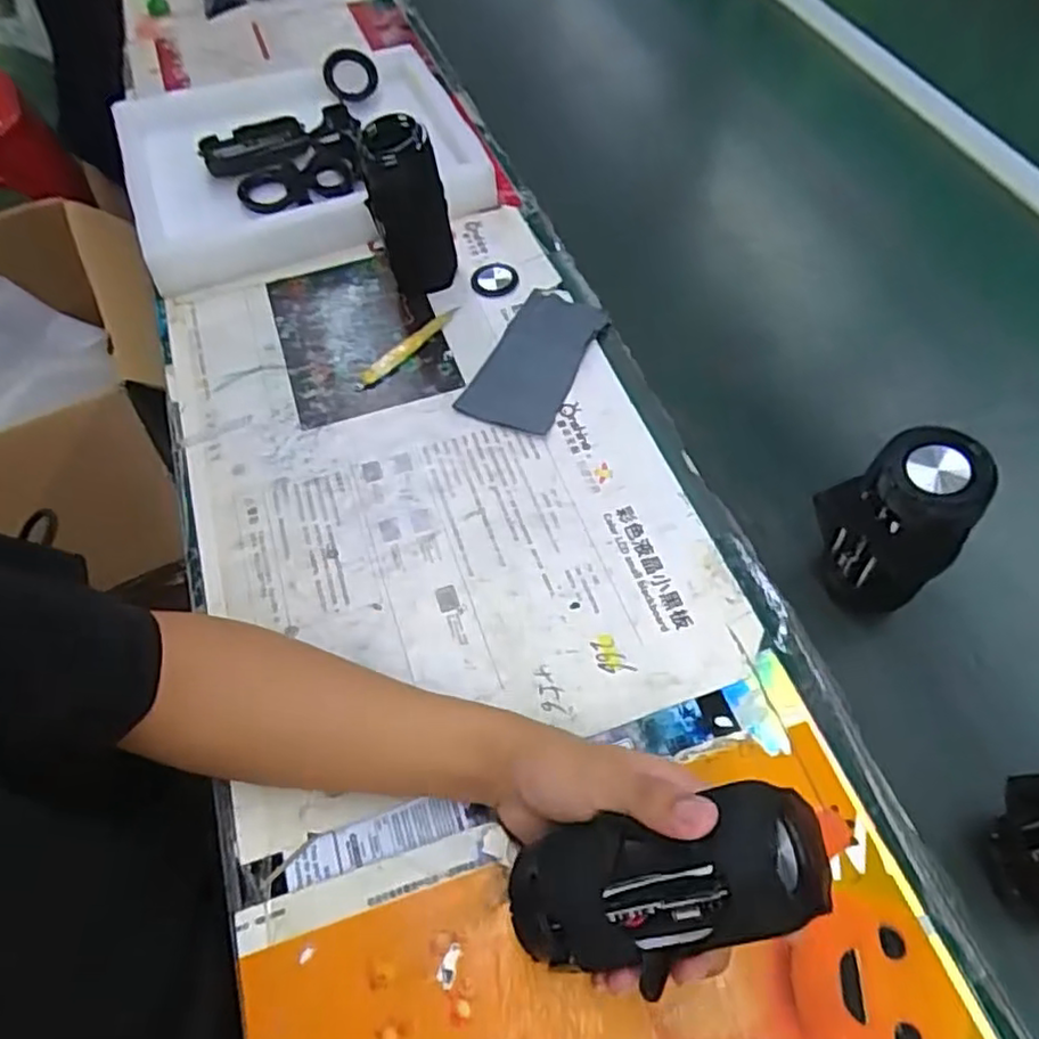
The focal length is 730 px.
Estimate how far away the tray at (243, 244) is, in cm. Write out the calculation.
Opposite edges: (130, 205), (468, 124)
Physical size: about 37.8 cm
Size in the image = sqrt((468 - 130)^2 + (205 - 124)^2) = 348 px
Distance = focal length * physical size / size in the image = 730 * 37.8 / 348 = 79.3 cm
